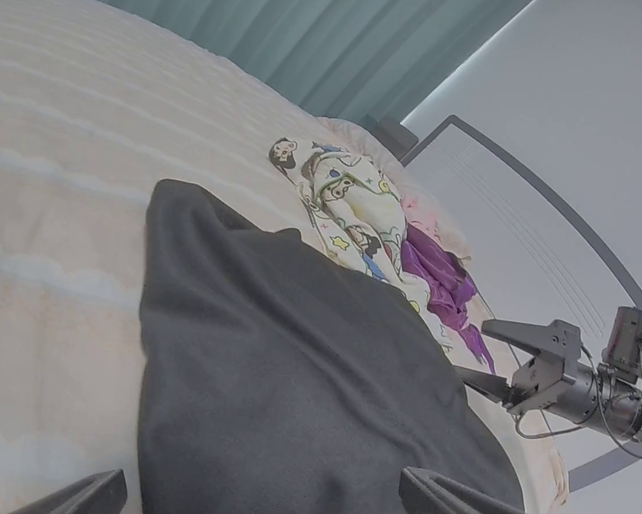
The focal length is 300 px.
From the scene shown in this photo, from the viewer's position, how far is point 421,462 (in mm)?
146

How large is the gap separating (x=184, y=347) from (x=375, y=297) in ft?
0.568

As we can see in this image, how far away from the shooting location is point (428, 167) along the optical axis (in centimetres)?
138.3

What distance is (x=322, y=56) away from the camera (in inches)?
54.62

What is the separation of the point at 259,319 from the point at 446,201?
126.6 cm

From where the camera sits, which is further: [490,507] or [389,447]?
[389,447]

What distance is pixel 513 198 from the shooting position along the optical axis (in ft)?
3.476

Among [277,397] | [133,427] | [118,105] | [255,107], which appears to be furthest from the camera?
[255,107]

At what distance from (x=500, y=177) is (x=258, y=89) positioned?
36.42 inches

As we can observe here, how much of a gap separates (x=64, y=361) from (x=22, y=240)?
6.5 centimetres

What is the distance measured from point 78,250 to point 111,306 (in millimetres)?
35

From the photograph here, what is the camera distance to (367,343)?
0.611ft

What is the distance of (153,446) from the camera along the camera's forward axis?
7.3cm

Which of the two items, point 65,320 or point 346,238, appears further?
point 346,238

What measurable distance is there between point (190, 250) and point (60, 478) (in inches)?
4.31

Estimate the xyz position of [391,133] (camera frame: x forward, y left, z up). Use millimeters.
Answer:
(1599, -383, 655)

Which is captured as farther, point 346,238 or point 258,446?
point 346,238

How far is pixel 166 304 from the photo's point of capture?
0.112 metres

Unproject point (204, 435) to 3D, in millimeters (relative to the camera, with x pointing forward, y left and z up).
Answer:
(85, 39, -60)

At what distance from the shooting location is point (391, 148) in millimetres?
1571

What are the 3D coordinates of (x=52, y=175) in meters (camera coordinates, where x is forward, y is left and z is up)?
(0.132, 0.149, 0.057)

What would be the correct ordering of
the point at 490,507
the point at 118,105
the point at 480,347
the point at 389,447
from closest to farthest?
the point at 490,507 → the point at 389,447 → the point at 118,105 → the point at 480,347

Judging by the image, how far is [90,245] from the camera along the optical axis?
12.1 centimetres
